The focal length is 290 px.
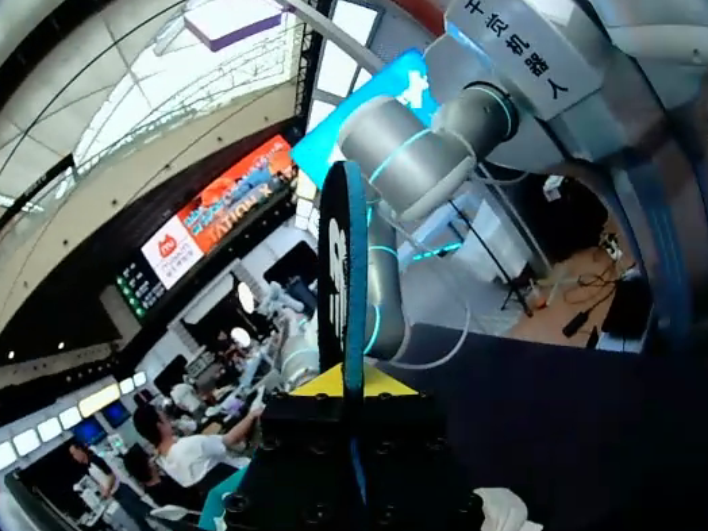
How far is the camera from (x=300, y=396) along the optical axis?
84 mm

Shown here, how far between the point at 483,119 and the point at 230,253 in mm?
6702

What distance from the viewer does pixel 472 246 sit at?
6.915 ft

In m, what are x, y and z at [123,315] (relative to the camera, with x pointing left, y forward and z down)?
(5.739, 5.347, 1.306)

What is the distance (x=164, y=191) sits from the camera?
4945mm

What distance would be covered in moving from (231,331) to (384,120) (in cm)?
647.9

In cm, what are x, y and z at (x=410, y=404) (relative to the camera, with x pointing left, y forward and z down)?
(-1.7, 8.1, 4.4)

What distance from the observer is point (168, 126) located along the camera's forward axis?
415.7 centimetres

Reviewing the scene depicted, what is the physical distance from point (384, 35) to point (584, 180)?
2658mm

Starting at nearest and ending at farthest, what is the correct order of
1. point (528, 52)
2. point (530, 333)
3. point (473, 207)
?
point (528, 52)
point (530, 333)
point (473, 207)

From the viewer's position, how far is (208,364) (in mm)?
5274

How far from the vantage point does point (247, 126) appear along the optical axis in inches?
212.08

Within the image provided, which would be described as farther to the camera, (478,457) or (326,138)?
(326,138)

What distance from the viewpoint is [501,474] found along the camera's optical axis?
310 millimetres

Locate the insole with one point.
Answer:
(343, 261)

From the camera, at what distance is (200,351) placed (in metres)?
5.76

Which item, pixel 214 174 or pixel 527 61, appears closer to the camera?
pixel 527 61

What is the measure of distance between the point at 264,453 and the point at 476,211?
9.011 ft
